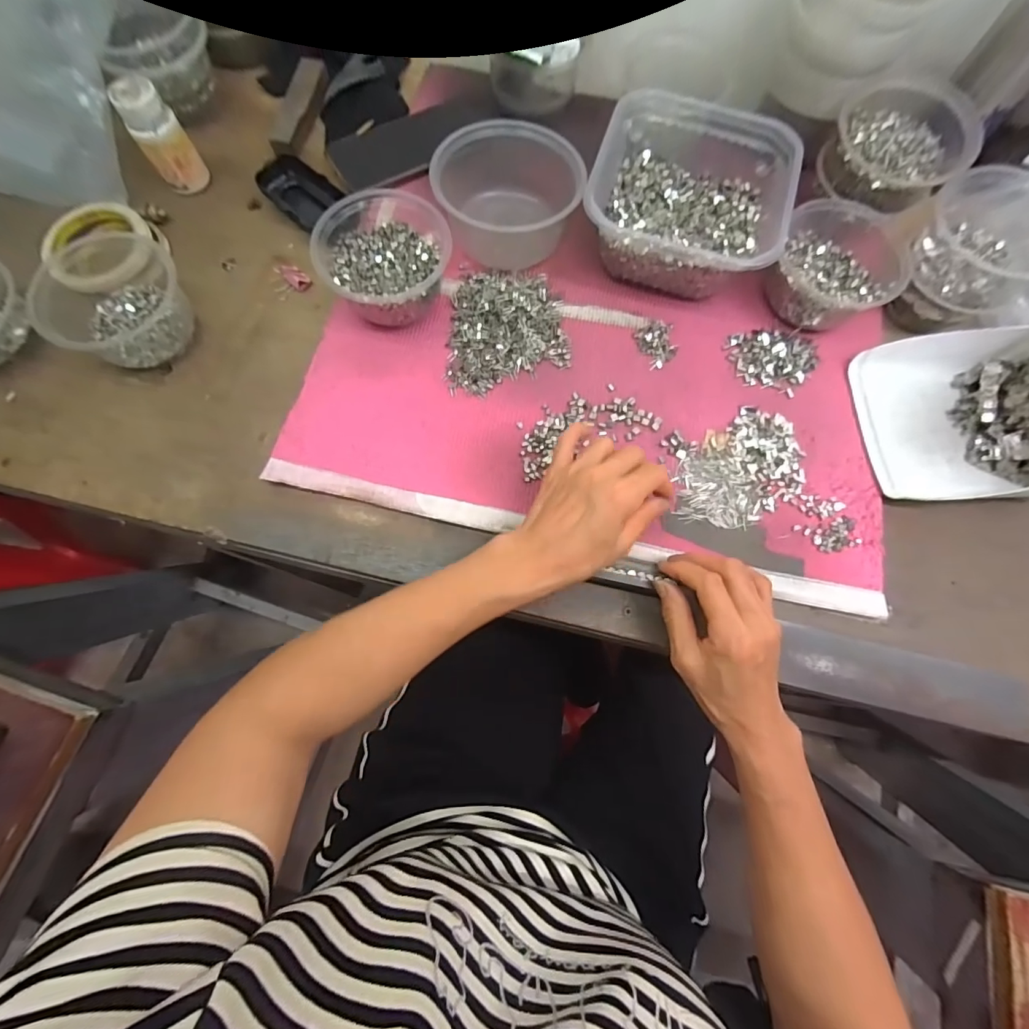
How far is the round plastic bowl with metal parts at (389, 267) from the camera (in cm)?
42.3
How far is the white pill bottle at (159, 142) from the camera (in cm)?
46.0
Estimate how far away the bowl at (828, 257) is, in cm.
44.1
